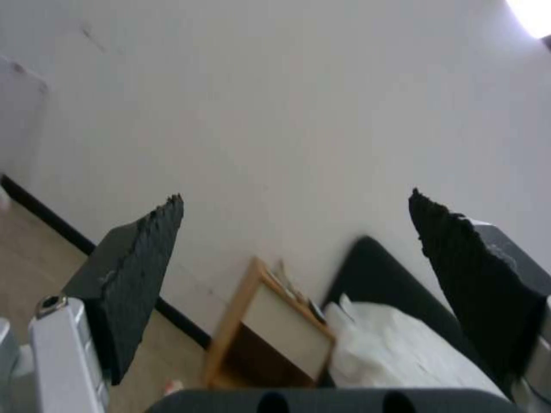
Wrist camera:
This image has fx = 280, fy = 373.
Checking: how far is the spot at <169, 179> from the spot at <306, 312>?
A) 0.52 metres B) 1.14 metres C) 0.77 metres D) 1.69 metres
C
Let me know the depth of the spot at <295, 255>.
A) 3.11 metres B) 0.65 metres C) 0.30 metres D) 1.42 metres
D
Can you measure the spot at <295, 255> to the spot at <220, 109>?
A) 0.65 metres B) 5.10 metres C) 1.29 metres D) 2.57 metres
A
